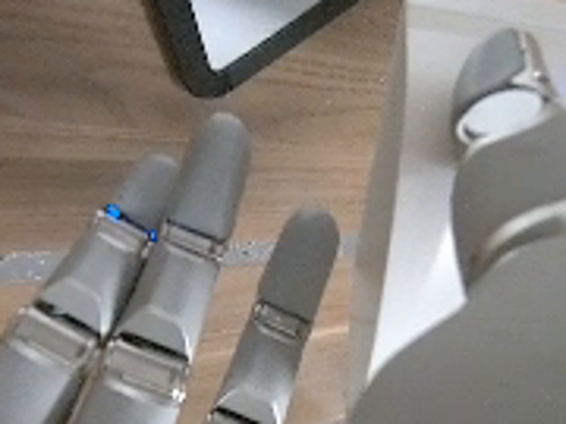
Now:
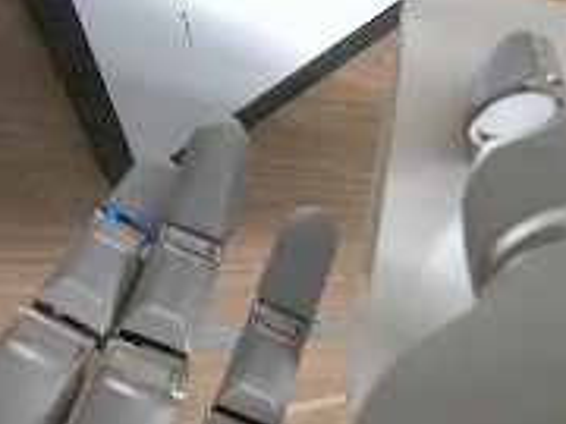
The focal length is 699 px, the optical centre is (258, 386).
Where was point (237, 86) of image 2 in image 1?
out of view
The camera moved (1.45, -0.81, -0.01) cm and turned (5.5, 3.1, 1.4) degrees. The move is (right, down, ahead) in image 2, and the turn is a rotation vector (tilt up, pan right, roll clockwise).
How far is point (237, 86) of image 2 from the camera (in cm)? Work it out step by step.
Match in image 1: out of view, so can't triangulate
Depth ≈ 33.2 cm
